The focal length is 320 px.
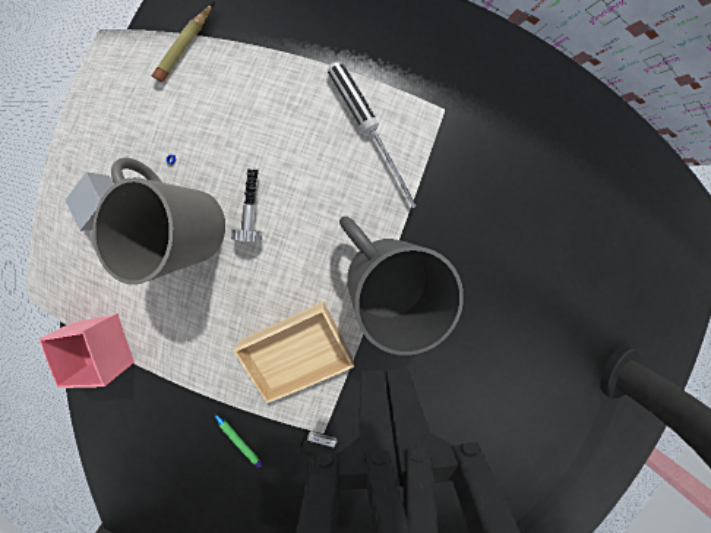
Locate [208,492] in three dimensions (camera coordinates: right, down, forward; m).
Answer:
(-0.212, 0.323, 0.337)

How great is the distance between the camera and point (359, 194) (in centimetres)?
29.7

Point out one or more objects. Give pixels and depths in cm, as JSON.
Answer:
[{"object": "pen", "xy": [239, 441], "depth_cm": 31.8}, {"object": "bolt", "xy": [249, 211], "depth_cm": 27.2}, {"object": "mug", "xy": [401, 293], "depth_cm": 31.1}, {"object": "screwdriver", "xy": [362, 113], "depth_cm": 26.9}, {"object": "cube", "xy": [87, 198], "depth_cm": 23.1}, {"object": "tray", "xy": [294, 353], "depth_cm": 31.2}]

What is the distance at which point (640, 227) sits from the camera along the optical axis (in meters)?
0.34

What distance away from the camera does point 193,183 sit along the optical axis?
281 mm

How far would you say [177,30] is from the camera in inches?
9.90

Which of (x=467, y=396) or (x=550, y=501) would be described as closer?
(x=467, y=396)

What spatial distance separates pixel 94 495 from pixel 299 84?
74.4cm

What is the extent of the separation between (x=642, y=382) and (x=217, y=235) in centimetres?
56.7

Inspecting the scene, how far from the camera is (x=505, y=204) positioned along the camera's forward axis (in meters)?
0.31

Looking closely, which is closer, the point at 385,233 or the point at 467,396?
the point at 385,233

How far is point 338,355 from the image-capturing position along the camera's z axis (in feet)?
1.04

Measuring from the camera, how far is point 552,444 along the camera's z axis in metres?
0.38

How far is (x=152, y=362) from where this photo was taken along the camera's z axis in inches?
11.94

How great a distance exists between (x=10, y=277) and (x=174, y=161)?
1817mm

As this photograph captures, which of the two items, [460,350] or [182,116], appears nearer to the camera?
[182,116]

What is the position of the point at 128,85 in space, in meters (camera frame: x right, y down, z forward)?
(-0.262, -0.208, 0.255)

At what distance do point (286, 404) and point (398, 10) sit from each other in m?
0.46
